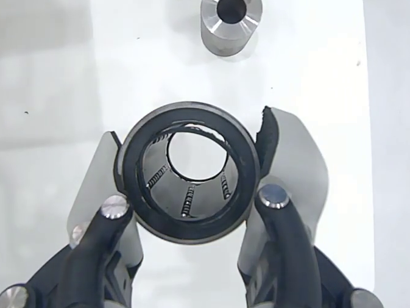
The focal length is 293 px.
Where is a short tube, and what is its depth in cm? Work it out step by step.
Pixel: (228, 22)
Edge pixels: (200, 17), (260, 17)
Size in pixels = 260 − 200 = 60 px
True size ≈ 3.6 cm
Depth = focal length × true size / size in pixels = 293 × 3.6 / 60 = 17.6 cm
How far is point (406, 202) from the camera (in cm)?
79.5
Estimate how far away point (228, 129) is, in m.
0.100
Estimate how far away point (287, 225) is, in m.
0.080
